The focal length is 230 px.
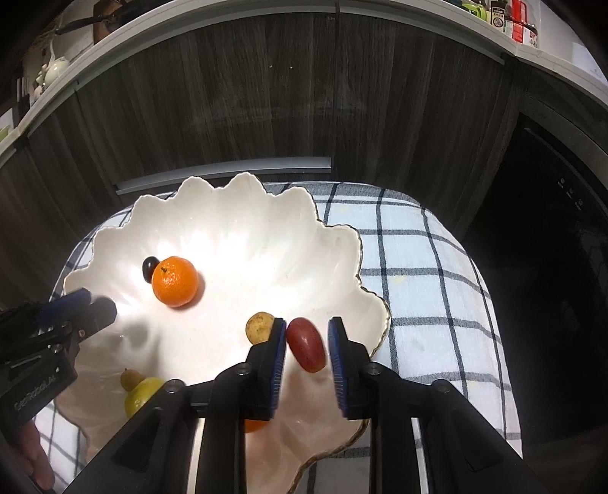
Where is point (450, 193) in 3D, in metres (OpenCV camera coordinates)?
(0.372, -0.177, 0.511)

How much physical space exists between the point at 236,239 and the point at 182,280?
0.229ft

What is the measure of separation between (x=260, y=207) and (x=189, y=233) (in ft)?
0.281

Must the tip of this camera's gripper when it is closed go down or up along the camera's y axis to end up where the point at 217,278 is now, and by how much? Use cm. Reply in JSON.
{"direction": "up", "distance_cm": 2.1}

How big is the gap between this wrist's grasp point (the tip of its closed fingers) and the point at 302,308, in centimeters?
6.1

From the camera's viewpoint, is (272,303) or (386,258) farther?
(386,258)

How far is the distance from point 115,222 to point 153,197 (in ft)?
0.533

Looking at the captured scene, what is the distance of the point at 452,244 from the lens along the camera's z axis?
9.62 inches

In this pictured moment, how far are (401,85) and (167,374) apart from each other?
535 millimetres

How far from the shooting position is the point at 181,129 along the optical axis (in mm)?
380

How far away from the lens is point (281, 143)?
43.0 centimetres

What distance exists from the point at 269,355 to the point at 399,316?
145mm

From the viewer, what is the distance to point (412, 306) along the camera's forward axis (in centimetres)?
19.8

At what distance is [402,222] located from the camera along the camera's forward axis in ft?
0.858

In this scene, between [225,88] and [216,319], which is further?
[225,88]

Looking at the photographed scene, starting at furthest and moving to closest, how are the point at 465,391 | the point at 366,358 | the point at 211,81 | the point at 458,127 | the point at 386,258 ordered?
1. the point at 458,127
2. the point at 211,81
3. the point at 386,258
4. the point at 465,391
5. the point at 366,358

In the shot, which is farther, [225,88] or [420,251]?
[225,88]

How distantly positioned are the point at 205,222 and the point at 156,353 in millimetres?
140

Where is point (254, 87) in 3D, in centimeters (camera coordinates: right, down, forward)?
(-9.5, -31.4, 32.9)

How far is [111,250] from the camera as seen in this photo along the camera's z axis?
186mm

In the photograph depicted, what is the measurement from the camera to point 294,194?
0.644 ft

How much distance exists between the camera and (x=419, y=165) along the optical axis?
0.458 m

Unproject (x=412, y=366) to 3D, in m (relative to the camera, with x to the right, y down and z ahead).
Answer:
(0.086, 0.085, 0.164)

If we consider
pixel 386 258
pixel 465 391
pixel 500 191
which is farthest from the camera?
pixel 500 191

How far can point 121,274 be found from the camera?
19.3cm

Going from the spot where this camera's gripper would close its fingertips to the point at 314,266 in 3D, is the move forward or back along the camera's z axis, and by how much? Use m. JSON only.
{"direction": "forward", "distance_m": 0.060}

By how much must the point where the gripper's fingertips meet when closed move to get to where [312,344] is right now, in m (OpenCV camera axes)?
(0.002, 0.002, -0.023)
